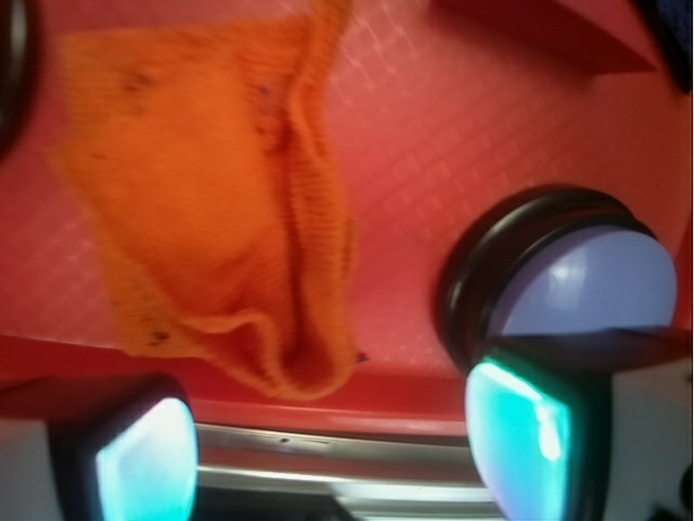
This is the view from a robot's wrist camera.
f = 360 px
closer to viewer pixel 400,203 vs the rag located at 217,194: the rag located at 217,194
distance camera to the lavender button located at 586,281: 4 inches
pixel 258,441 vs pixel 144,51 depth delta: 2 inches
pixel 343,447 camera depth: 6 inches
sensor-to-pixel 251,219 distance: 4 inches
